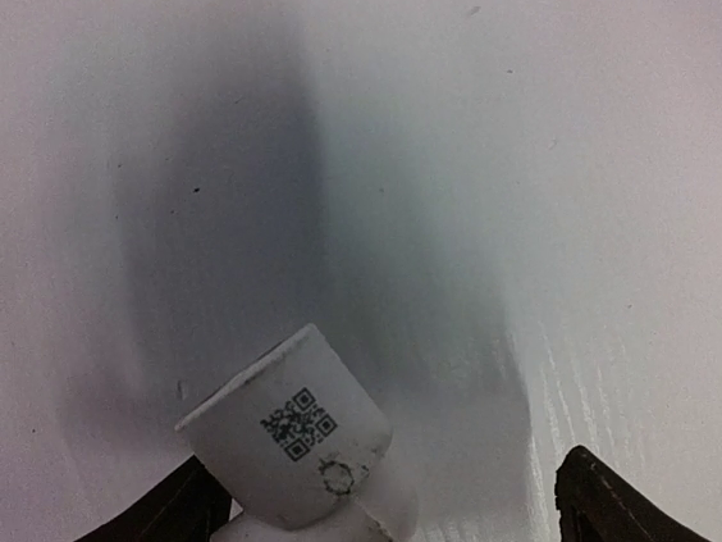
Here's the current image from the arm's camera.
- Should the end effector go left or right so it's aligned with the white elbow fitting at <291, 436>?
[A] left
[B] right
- A
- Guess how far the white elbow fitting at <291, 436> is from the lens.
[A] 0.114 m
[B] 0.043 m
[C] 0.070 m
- C
